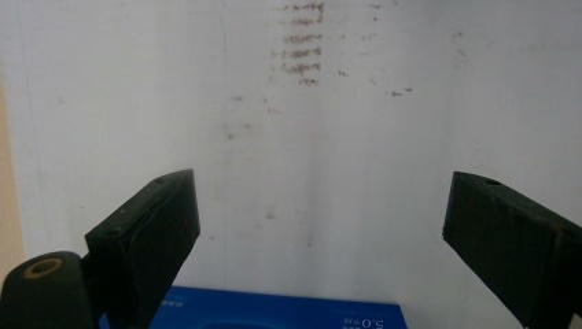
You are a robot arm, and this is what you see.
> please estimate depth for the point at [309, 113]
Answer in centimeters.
Maybe 24.0 cm.
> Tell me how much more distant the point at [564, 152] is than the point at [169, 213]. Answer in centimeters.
The point at [564, 152] sits 14.8 cm further back.
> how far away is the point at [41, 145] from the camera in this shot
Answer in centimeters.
The camera is 26.9 cm from the point at [41, 145].
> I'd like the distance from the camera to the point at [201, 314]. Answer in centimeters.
24.3 cm.
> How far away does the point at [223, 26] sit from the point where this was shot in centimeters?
Somewhere near 23.5 cm.
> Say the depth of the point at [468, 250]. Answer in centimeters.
It's roughly 8.0 cm from the lens.
